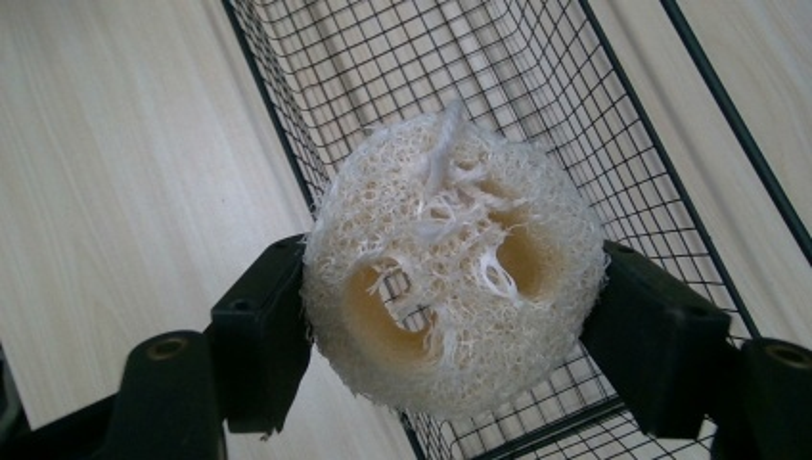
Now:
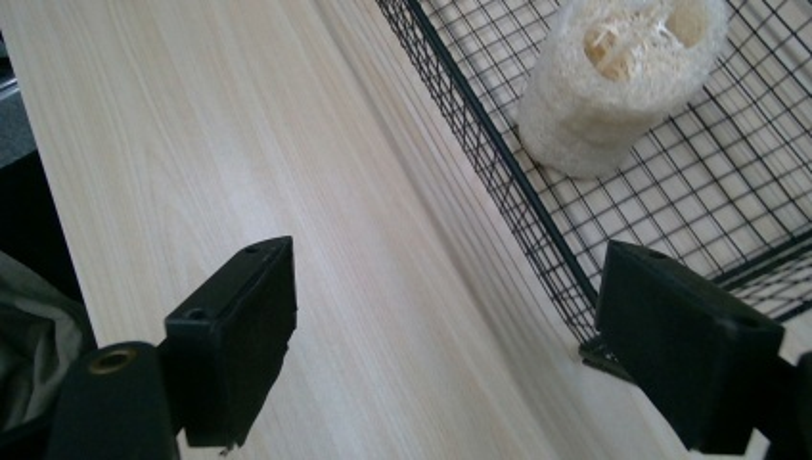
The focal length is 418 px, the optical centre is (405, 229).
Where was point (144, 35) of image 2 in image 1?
[69, 116]
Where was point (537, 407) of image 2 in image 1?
out of view
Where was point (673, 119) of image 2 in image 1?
hidden
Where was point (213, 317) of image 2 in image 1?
on the gripper
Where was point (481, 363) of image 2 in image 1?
out of view
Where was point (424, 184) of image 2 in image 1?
hidden
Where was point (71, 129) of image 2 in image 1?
out of view
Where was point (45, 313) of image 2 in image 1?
out of view
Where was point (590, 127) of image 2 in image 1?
hidden
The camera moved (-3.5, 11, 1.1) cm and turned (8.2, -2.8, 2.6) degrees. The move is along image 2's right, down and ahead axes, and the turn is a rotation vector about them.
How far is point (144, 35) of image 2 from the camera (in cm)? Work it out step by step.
Match in image 1: (69, 116)
Lens distortion: small
With the camera's turn undone = (69, 116) rotated by (-8.2, 2.8, -2.6) degrees = (106, 195)
Disparity in y = 195 - 35 = 160 px
Pixels from centre = 195 - 229 = -34 px
Depth = (focal length × move down - pixels from centre × move ahead) / disparity = (418 × 11 - (-34) × 1.1) / 160 = (4598 - (-37.4)) / 160 = 4635.4 / 160 = 29.0 cm
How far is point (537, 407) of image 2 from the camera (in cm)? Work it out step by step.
Match in image 1: out of view, so can't triangulate
Depth ≈ 20.6 cm
